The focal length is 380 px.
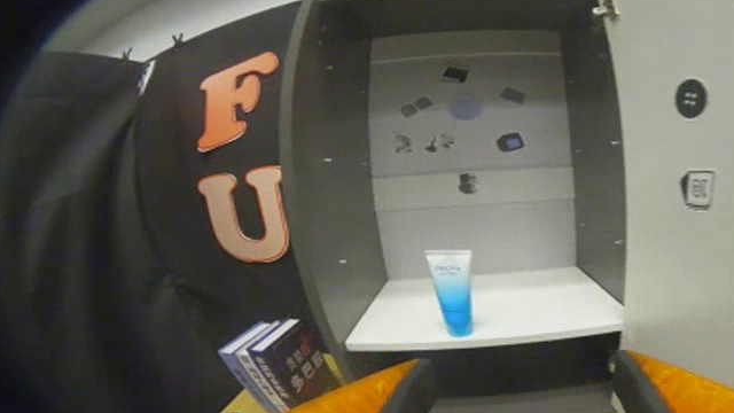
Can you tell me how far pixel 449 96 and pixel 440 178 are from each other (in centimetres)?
18.7

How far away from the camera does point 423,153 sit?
28.45 inches

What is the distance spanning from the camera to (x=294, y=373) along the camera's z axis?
615 mm

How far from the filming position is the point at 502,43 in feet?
2.19

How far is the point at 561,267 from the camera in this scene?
661 millimetres

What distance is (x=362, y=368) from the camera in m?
0.49

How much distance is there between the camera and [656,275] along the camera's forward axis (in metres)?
0.31

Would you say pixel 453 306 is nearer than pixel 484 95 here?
Yes

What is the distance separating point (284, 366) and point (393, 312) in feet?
0.80

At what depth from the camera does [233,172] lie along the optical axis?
1.00 metres

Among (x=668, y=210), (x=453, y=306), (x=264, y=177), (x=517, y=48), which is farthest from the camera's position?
(x=264, y=177)

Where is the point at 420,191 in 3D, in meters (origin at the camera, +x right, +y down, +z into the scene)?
(0.103, -0.034, 0.728)

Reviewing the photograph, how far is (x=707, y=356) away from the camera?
0.21m

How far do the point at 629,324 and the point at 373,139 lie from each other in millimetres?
589

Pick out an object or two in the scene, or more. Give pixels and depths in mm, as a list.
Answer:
- tube (451,291): 418 mm

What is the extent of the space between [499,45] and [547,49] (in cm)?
10.0

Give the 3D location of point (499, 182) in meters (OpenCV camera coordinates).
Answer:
(0.252, -0.054, 0.690)

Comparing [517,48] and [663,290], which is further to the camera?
[517,48]
